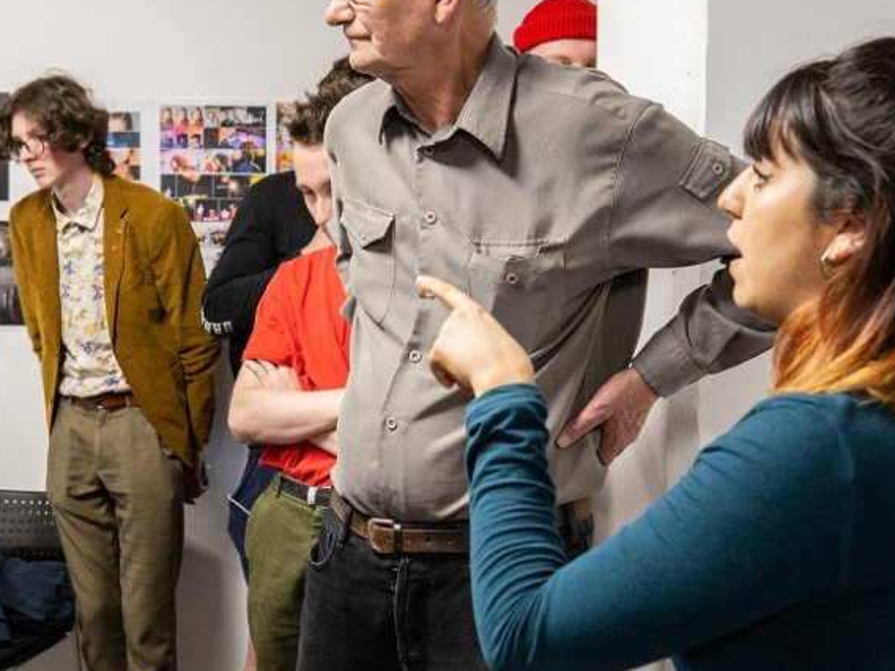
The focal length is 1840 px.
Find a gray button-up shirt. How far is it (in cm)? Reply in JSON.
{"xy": [523, 260], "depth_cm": 238.0}
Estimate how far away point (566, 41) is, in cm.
338.3
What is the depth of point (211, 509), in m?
4.29
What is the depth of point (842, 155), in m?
1.79
